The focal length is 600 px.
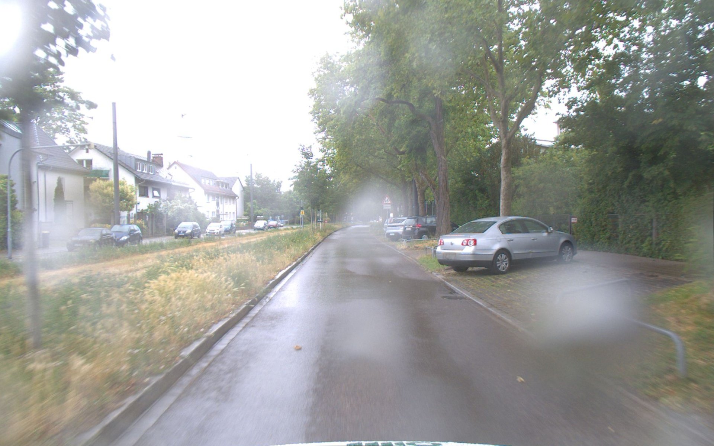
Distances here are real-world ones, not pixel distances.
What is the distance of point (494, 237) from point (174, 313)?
396 inches

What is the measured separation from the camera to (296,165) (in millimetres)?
48193

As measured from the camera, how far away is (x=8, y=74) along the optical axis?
5.04 metres

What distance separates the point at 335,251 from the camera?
28.8m

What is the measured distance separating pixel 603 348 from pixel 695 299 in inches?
102

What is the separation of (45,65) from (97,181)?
69367mm

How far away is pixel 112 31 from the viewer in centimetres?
589

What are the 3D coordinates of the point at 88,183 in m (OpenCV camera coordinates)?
(-31.53, -3.93, 69.07)

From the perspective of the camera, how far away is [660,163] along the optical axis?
696 inches

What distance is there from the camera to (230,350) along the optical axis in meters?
7.18

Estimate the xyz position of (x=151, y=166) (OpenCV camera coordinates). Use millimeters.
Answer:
(-26743, -6398, 75892)

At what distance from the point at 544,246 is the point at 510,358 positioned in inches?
421

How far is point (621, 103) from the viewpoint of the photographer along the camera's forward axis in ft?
61.9

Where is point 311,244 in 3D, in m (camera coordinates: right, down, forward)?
(-2.75, 1.29, 32.19)

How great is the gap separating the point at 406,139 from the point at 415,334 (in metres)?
27.4

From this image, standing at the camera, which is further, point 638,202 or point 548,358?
point 638,202

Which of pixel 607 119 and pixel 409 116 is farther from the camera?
pixel 409 116

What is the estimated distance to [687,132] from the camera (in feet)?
53.7

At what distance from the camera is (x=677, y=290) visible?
10.8 m

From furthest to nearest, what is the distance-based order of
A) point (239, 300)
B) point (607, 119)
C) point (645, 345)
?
1. point (607, 119)
2. point (239, 300)
3. point (645, 345)

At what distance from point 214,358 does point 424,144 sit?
2957 centimetres

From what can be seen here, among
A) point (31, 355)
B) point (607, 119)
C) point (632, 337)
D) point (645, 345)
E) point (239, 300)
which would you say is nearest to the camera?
point (31, 355)

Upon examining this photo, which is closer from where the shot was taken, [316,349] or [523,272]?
[316,349]
